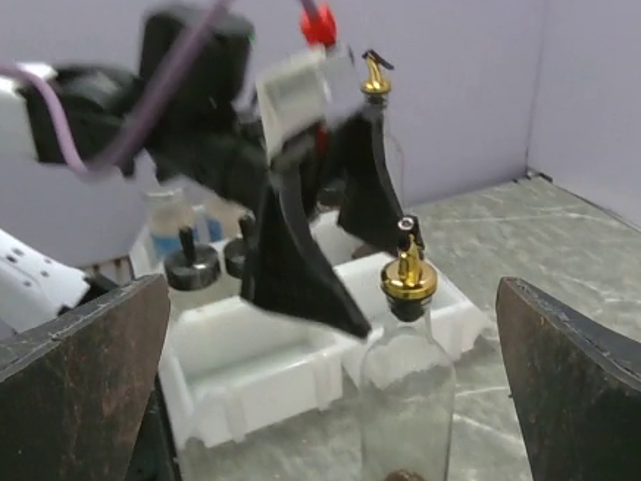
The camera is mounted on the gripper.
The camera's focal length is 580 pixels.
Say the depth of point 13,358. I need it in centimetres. 9.2
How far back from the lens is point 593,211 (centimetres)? 90.8
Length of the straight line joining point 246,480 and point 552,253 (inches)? 20.7
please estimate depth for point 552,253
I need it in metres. 0.817
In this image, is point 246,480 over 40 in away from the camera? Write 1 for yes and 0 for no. 0
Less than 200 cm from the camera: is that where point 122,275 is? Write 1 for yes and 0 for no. 1
